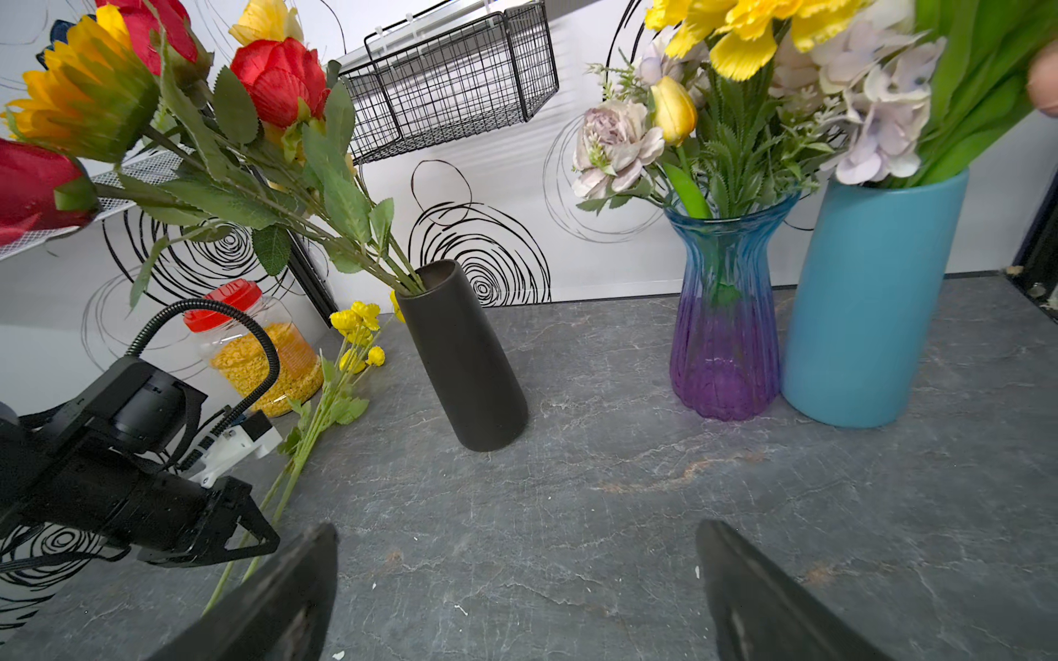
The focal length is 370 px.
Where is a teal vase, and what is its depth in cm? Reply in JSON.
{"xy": [872, 274], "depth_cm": 27.3}
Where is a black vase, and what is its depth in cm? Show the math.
Pixel: (460, 352)
Opposite edges: (421, 267), (504, 447)
Span in the image = √((504 − 421)² + (447 − 267)²) = 198 px
True span ≈ 21.8 cm
Depth = focal length × true span / span in the image = 370 × 21.8 / 198 = 40.7 cm
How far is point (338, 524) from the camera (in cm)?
44.1
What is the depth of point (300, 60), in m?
0.303
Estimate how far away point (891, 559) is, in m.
0.274
